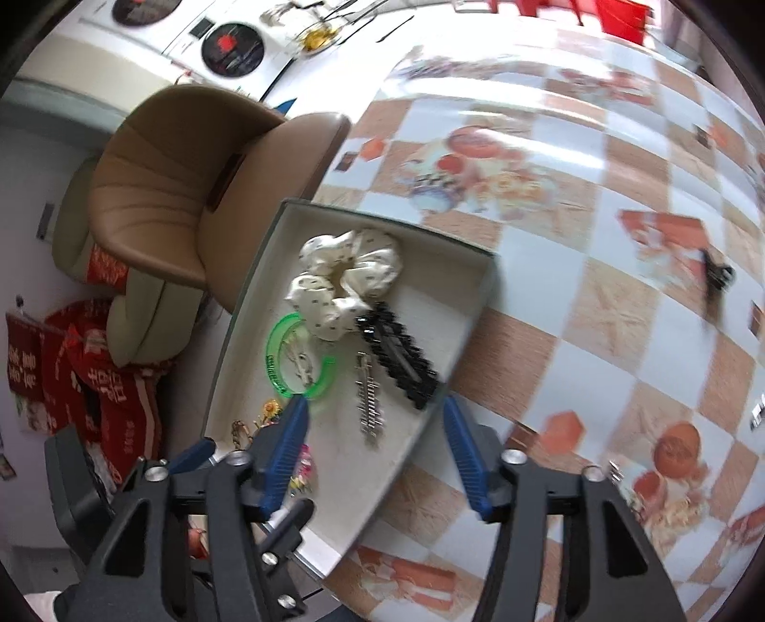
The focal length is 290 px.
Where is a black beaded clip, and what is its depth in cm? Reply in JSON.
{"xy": [394, 348], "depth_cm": 20.2}
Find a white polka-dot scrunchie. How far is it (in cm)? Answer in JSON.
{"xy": [370, 249], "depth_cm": 22.5}
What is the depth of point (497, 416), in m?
0.181
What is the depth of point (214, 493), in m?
0.061
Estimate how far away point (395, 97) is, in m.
0.259
